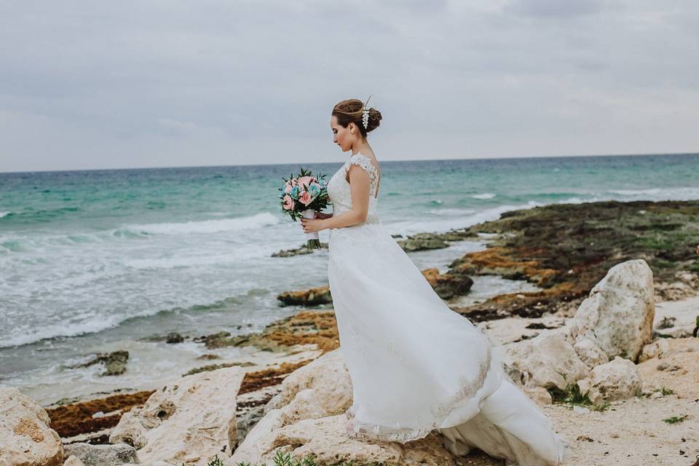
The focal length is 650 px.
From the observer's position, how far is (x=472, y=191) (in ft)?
183

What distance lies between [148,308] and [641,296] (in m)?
10.8

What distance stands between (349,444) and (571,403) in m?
2.84

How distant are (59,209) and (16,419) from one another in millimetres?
39023

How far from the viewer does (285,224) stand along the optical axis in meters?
34.1

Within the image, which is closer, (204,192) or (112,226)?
(112,226)

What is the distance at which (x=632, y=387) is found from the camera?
249 inches

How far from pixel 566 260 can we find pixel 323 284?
7.03 m

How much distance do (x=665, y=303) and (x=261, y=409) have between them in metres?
8.68

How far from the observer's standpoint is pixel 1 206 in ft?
144

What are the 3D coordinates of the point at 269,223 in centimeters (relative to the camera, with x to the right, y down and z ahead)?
(-422, -48, 3438)

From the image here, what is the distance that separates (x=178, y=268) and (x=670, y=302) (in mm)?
14122

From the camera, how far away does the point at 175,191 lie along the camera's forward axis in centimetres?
5831

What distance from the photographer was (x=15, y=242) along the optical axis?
2519cm

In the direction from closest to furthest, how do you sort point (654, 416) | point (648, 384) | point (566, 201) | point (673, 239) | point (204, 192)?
point (654, 416) → point (648, 384) → point (673, 239) → point (566, 201) → point (204, 192)

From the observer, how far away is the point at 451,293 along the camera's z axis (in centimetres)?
1577

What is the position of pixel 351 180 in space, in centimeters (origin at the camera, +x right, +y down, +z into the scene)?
(1, -37, 457)

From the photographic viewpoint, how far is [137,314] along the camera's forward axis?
14469mm

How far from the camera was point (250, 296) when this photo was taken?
54.2ft

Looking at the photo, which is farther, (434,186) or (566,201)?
(434,186)

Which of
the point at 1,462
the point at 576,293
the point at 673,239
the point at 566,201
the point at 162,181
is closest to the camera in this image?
the point at 1,462

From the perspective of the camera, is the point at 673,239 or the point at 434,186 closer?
the point at 673,239

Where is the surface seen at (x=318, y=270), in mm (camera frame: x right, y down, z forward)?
(-955, 1157, 20047)
